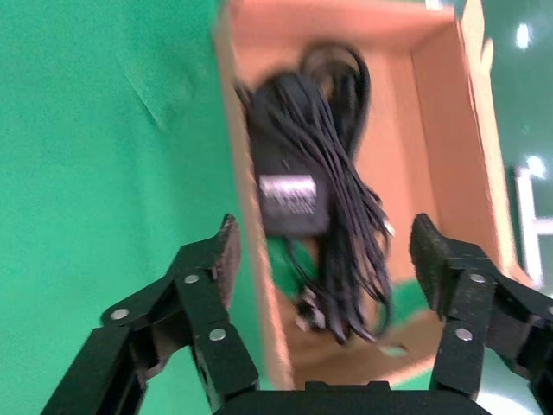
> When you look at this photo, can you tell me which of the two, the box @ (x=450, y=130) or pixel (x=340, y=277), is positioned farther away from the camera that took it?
The box @ (x=450, y=130).
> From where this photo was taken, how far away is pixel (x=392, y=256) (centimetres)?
It's about 30.4 cm away.
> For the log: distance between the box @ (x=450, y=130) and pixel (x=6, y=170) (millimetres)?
That's roughly 314 mm.
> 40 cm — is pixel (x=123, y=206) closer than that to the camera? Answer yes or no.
yes
